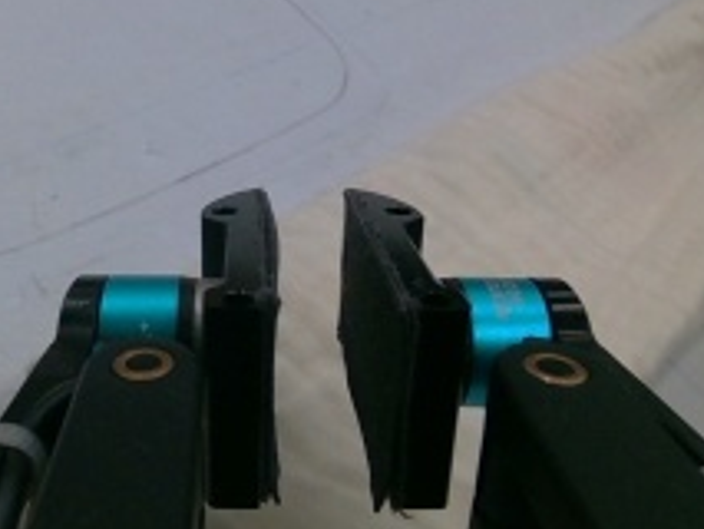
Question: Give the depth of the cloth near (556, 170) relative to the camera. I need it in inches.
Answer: Approximately 8.3 in

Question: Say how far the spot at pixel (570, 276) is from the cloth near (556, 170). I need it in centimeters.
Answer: Approximately 3.6 cm

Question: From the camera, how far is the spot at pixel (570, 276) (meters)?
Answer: Approximately 0.190 m

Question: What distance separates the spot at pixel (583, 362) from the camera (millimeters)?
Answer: Approximately 76 mm

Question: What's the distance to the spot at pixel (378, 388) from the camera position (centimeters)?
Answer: Approximately 8.5 cm

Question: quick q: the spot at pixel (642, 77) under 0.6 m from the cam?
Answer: Yes

